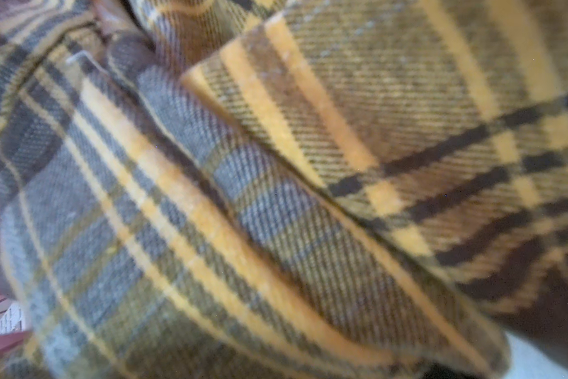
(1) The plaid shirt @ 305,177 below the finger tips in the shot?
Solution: no
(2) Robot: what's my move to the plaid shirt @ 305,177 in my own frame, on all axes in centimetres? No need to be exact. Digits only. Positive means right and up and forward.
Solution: [0, 6, -1]
